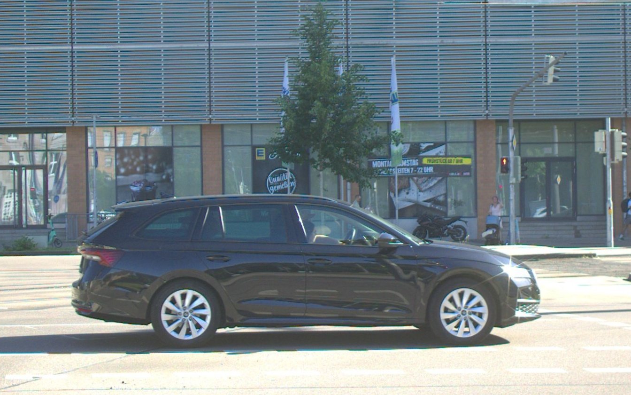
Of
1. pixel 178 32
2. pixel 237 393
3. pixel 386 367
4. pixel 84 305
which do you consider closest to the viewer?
pixel 237 393

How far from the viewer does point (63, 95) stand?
62.8m

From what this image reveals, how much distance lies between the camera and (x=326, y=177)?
6314 cm

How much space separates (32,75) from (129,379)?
168 feet

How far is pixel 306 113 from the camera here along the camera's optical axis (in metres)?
53.3

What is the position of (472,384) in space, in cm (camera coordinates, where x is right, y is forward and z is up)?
(125, 1285, -148)

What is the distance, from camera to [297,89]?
6052 cm

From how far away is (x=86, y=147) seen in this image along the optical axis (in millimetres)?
63283

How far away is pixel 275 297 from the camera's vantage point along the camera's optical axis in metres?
15.3

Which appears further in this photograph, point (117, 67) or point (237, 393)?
point (117, 67)

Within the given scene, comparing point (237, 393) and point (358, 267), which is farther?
point (358, 267)

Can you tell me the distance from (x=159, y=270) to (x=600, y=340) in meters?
4.57

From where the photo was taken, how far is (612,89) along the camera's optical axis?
205 ft

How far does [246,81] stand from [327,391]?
50.7 metres

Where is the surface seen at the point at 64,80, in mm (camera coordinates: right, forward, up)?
(-9829, 62779, 4548)

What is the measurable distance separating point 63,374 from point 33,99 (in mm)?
50561

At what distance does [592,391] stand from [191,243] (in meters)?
4.42

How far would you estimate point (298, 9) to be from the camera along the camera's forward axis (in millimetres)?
62523

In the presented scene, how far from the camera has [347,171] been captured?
207 feet

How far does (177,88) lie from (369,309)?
47.9 metres

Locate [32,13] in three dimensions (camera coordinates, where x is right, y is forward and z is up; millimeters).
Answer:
(-11100, 62945, 7155)

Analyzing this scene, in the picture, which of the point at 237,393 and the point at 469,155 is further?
the point at 469,155

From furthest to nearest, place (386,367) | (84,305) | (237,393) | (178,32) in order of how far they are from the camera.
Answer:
(178,32)
(84,305)
(386,367)
(237,393)
